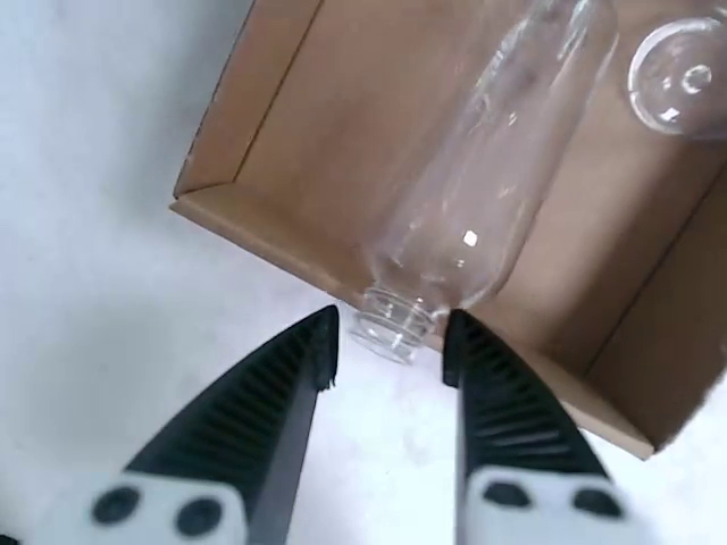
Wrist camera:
Tell me how far into the scene the box wall at 262,227 sits, measured from the camera. Use m.
Answer: 0.163
Looking at this photo, what's the depth of the spot at pixel 217,421 (m)?
Answer: 0.097
i need the depth for the spot at pixel 646,403
Use m.
Answer: 0.165
Give the depth of the spot at pixel 709,494 relative to the camera. Use m.
Answer: 0.212
